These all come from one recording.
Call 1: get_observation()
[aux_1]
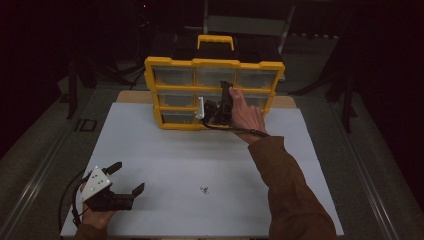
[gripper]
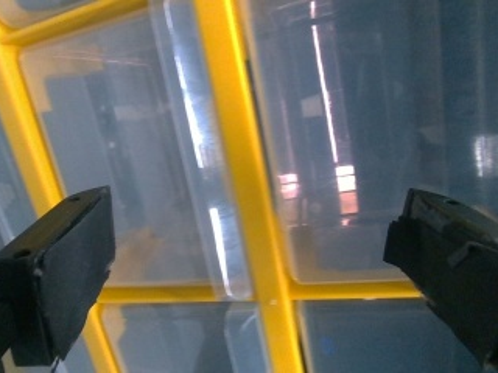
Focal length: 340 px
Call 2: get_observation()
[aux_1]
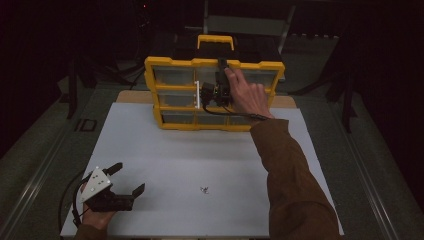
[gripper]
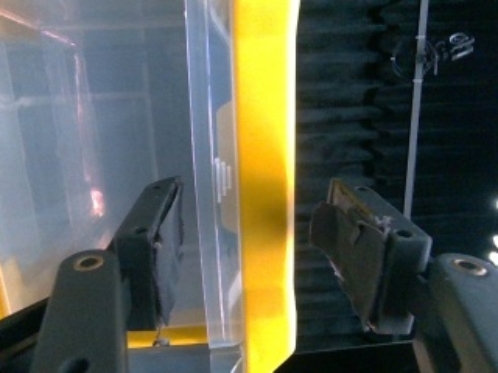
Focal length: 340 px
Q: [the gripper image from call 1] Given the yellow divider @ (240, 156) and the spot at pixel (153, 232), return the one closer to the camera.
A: The yellow divider @ (240, 156)
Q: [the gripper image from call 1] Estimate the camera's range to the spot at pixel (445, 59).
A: Around 11.2 centimetres
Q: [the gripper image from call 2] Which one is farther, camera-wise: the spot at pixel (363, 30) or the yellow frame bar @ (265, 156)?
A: The spot at pixel (363, 30)
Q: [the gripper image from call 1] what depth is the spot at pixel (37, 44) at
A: Around 12.7 centimetres
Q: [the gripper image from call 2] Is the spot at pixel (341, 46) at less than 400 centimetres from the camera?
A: Yes
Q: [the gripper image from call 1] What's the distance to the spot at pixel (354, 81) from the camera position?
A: Around 11.7 centimetres
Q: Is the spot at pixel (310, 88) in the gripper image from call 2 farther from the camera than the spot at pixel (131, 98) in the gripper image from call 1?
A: Yes
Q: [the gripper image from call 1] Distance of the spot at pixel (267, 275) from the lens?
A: Around 13.2 centimetres
